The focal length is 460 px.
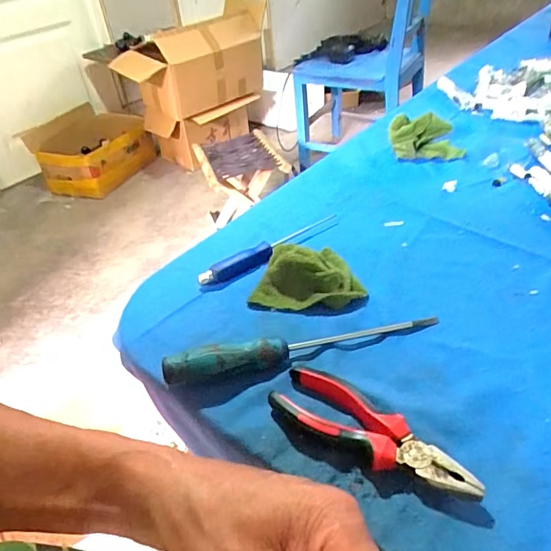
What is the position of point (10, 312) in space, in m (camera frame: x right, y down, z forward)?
(-0.877, 0.121, 1.523)

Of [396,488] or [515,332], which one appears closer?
[396,488]

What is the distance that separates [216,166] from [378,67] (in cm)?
74.1

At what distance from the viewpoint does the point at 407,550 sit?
291 mm

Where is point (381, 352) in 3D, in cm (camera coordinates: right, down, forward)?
(9.5, 6.9, 41.3)

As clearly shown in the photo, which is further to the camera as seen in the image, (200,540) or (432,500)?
(432,500)

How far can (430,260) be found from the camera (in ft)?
1.66

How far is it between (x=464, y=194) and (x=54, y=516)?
0.56 meters

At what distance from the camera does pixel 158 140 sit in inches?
90.20

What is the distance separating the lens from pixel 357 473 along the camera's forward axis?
1.075ft

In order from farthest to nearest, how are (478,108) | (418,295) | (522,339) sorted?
(478,108), (418,295), (522,339)

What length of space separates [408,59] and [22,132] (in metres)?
1.73

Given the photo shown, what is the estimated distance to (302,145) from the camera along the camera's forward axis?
2.15m

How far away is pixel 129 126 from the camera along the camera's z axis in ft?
7.67

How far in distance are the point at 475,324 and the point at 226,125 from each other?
2140 mm

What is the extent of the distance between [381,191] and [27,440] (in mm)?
518

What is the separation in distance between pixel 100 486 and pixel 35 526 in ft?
0.19

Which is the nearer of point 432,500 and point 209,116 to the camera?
point 432,500

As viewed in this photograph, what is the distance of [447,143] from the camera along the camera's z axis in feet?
2.27

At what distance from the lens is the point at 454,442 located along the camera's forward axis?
34.1 centimetres

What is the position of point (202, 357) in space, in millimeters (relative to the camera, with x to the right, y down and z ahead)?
(-62, 70, 389)

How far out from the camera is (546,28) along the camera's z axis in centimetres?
118.5

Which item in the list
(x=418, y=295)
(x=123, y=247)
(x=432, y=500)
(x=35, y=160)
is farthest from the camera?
(x=35, y=160)
